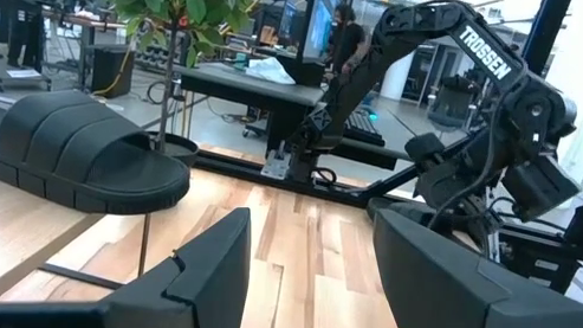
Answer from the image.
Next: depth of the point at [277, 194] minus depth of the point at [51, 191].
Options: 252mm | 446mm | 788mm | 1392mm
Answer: 446mm
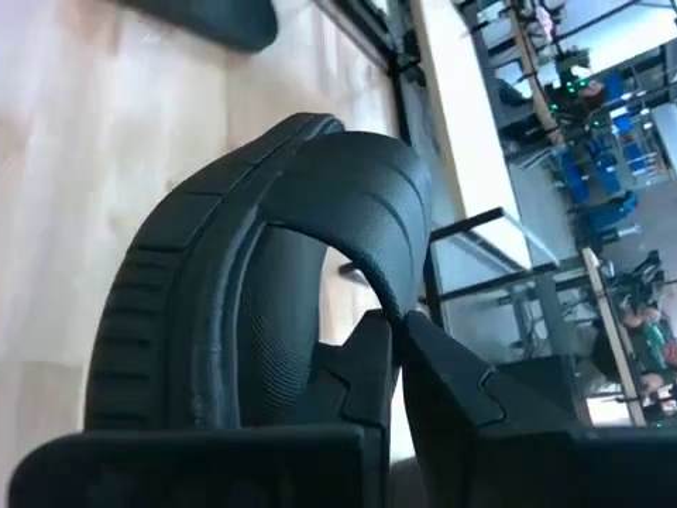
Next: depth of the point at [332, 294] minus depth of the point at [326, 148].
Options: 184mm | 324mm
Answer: 324mm
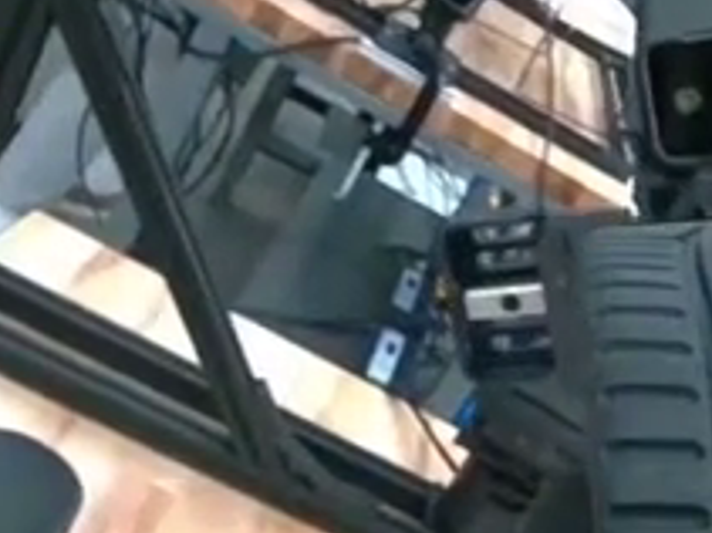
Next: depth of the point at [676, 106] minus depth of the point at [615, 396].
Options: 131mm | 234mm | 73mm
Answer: 234mm
